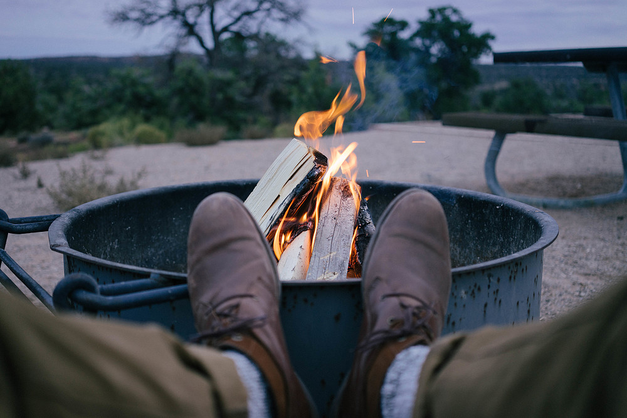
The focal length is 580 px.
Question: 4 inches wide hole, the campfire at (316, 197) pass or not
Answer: no

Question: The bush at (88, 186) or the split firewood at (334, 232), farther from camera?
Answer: the bush

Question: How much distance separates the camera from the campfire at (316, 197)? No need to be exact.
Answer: 125 centimetres

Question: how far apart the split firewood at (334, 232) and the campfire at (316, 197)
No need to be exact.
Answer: 13 centimetres

